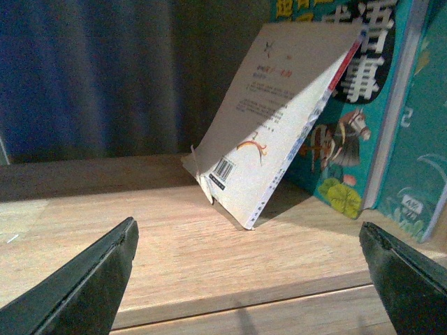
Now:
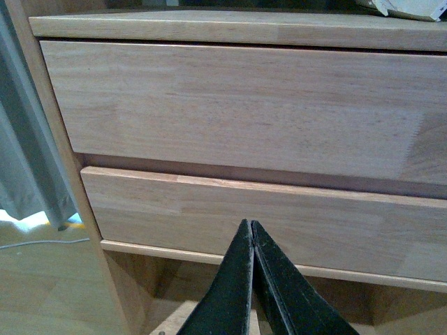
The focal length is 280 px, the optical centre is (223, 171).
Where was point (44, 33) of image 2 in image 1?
out of view
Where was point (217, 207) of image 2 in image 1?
out of view
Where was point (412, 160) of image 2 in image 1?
out of view
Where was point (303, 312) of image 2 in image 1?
on the gripper
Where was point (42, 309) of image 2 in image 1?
out of view
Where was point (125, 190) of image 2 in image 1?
out of view
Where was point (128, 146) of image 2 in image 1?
out of view
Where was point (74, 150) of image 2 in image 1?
out of view
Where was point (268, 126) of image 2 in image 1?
out of view
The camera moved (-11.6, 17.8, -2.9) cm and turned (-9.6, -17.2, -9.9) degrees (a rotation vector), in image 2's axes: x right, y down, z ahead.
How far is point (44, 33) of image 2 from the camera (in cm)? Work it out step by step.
Same point in image 1: out of view, so can't triangulate
Depth by eye: about 27.9 cm
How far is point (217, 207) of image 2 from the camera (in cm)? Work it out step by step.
Same point in image 1: out of view, so can't triangulate
Depth by eye: about 37.0 cm
